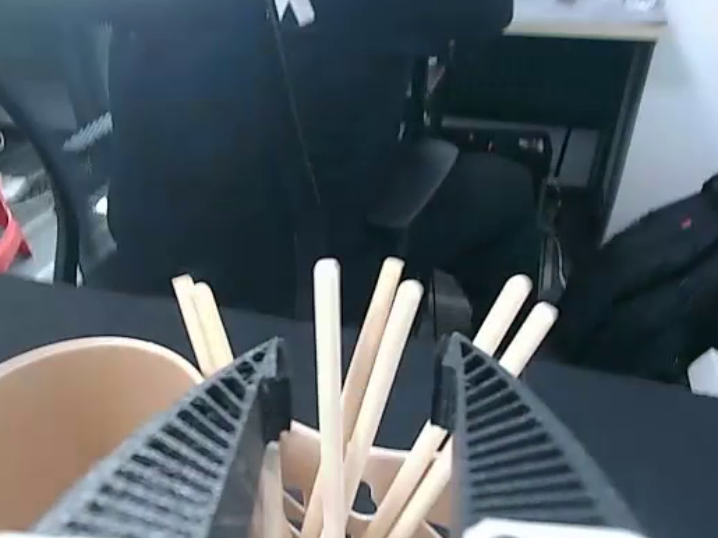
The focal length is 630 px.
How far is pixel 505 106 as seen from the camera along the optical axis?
5.378 ft

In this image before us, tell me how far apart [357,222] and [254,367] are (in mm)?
551

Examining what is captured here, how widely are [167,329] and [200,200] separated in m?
0.242

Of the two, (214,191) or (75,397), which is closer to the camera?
(75,397)

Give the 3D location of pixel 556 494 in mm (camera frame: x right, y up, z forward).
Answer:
(27, -30, 88)

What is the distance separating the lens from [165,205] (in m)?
0.673

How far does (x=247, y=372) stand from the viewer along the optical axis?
0.120 metres

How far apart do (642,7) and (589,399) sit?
125.5 cm

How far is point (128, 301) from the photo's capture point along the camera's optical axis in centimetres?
47.6

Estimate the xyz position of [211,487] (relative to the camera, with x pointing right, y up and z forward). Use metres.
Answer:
(-0.021, -0.031, 0.090)

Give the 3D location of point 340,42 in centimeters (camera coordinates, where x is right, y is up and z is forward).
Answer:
(-1.6, 20.5, 56.5)

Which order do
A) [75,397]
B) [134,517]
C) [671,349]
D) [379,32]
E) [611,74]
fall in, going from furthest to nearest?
[611,74] → [671,349] → [379,32] → [75,397] → [134,517]

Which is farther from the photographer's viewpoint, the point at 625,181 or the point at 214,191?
the point at 625,181

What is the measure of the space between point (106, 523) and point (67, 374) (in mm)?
118

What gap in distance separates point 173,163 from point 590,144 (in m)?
1.355

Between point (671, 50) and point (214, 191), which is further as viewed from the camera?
point (671, 50)

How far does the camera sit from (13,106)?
0.672m

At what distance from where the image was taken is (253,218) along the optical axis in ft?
2.163

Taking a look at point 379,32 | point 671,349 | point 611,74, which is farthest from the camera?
point 611,74

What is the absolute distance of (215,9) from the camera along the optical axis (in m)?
0.526

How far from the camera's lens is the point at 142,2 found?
53.0 cm

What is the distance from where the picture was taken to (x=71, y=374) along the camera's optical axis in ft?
0.617

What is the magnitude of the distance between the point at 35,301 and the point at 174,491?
0.457 m
